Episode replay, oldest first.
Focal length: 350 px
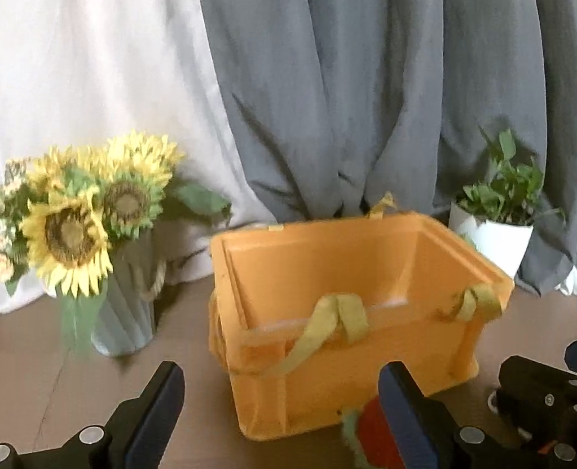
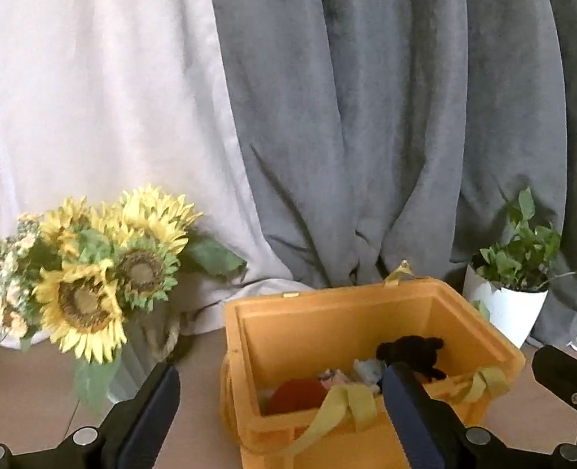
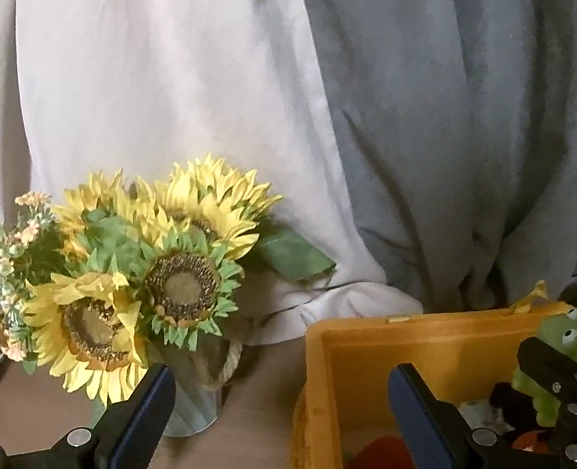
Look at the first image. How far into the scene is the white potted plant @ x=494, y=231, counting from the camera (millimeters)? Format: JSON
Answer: {"value_mm": 418}
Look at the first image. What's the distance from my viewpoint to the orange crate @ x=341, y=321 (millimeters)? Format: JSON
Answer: {"value_mm": 246}
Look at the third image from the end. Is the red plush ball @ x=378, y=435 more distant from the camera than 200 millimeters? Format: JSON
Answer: {"value": true}
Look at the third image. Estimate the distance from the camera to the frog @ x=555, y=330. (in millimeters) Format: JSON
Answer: {"value_mm": 129}
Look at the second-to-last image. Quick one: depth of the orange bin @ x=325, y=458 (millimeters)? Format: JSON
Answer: {"value_mm": 268}
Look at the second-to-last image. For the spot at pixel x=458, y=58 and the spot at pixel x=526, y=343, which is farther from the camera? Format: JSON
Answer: {"value": "spot at pixel x=526, y=343"}
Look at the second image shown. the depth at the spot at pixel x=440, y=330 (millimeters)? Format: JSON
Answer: {"value_mm": 413}
